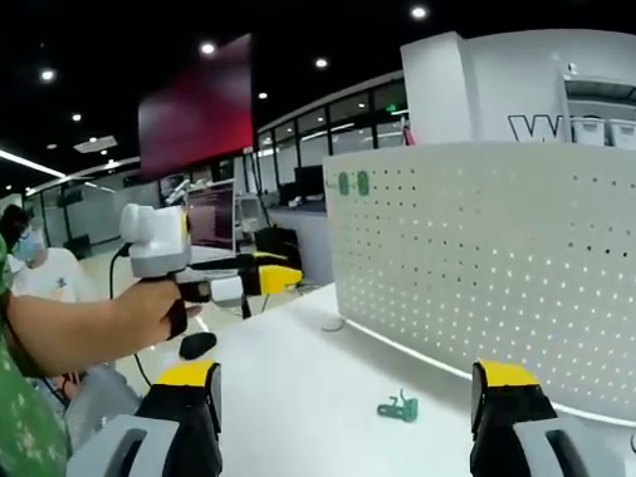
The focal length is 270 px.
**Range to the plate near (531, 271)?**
246mm

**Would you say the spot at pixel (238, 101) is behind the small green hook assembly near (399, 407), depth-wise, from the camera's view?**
Yes

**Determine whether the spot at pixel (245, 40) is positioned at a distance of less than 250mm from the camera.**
No

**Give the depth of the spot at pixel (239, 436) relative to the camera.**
303mm

